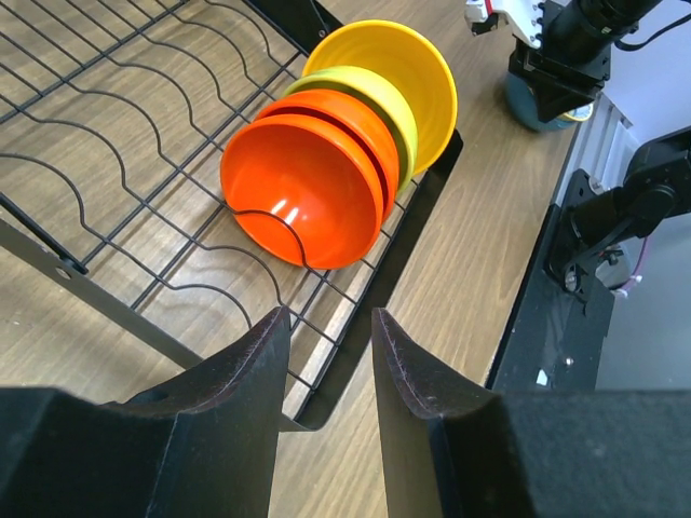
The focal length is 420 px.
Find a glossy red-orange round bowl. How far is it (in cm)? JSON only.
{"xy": [294, 167], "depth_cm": 28.9}
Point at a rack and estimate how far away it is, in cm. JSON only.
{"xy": [125, 96], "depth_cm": 31.4}
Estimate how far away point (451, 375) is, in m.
0.088
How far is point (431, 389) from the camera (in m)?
0.079
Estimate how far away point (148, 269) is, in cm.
27.1
